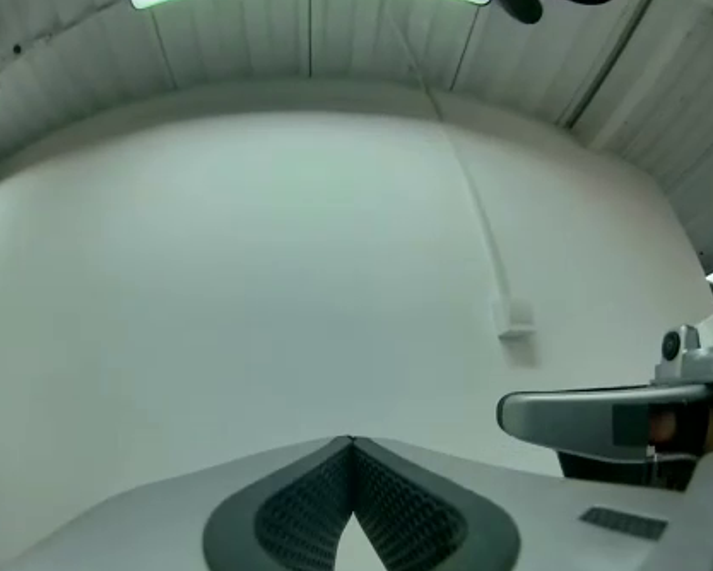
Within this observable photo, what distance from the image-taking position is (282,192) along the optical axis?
27.60 inches

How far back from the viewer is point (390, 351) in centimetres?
51.9

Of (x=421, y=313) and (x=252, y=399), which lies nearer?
(x=252, y=399)

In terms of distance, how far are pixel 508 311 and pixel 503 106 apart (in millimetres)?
1287

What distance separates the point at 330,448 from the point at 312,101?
3.996 ft

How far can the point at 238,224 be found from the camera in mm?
640

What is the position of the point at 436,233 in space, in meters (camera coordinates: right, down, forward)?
(0.215, -0.142, 0.677)

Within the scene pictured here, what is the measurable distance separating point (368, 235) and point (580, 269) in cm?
69.4

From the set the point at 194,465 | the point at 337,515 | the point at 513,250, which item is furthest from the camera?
the point at 513,250

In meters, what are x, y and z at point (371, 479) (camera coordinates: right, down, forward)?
(0.006, 0.074, 0.083)

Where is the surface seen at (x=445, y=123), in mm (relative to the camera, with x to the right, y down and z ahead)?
(363, -674, 964)

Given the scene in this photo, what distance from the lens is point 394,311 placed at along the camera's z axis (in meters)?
0.560

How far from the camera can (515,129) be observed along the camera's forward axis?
105.1 centimetres

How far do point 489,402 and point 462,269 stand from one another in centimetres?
32.7

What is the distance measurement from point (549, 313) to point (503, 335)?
0.191 metres

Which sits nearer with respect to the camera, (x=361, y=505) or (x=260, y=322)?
(x=361, y=505)

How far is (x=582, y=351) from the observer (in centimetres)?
55.7

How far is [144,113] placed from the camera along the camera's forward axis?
3.068 ft

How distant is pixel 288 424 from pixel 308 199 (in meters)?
0.564

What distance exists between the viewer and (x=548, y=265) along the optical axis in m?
0.673

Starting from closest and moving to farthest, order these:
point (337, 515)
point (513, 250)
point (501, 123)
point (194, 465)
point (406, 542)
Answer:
point (406, 542), point (337, 515), point (194, 465), point (513, 250), point (501, 123)

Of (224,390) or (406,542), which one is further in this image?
(224,390)

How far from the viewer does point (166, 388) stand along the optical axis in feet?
1.440
